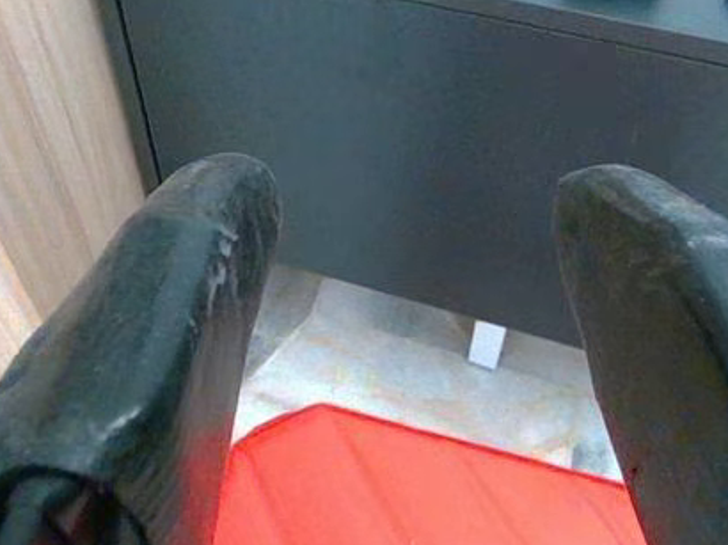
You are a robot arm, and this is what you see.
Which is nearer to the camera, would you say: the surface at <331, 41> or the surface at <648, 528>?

the surface at <648, 528>

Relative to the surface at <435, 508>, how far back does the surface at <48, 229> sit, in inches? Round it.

9 inches

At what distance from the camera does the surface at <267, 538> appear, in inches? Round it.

14 inches

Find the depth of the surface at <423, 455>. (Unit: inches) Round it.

15 inches

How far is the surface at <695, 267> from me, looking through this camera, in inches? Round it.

3 inches

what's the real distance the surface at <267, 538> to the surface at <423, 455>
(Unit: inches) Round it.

3 inches

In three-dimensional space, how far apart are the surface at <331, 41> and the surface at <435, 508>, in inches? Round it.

13 inches

